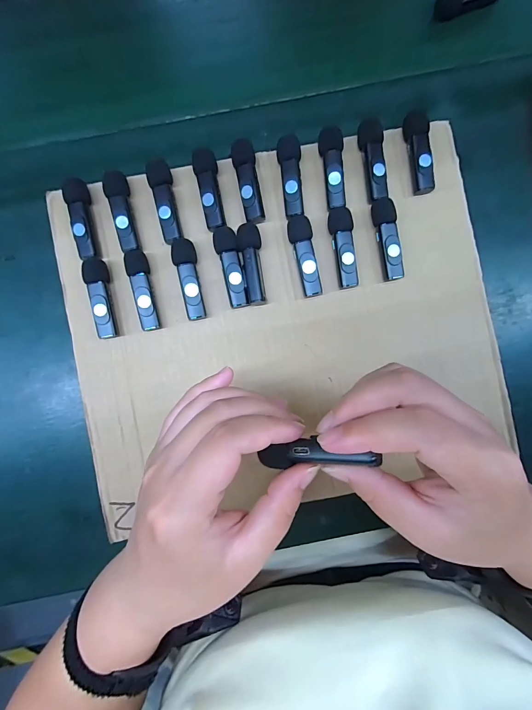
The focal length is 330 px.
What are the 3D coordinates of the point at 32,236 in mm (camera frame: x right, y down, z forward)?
(-214, -108, 306)

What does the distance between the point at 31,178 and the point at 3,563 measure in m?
0.349

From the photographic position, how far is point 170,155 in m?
0.301

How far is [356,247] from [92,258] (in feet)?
0.720

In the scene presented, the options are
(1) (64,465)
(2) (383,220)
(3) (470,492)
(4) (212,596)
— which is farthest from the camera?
(1) (64,465)

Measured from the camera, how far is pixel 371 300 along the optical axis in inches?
11.16

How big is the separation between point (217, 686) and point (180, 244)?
0.956 ft

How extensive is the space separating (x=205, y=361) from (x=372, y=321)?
146 millimetres

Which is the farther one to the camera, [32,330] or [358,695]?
[32,330]

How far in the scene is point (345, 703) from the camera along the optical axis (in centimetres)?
17.2

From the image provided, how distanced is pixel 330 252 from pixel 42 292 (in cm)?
26.7

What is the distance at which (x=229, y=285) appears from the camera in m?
0.269

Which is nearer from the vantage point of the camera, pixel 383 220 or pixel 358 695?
pixel 358 695

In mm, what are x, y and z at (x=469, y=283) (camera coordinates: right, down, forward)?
(173, -61, 283)

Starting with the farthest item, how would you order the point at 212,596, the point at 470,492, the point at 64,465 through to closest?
the point at 64,465, the point at 212,596, the point at 470,492

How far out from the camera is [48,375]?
308 millimetres

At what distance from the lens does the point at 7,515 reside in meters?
0.304

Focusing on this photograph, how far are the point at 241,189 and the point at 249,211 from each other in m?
0.018

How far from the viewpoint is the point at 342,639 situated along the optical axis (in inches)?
7.92

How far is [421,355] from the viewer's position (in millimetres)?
283

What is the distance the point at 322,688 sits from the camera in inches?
7.04

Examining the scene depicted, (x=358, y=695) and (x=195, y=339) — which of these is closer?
(x=358, y=695)

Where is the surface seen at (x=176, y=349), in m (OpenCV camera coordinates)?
(-0.076, -0.005, 0.284)
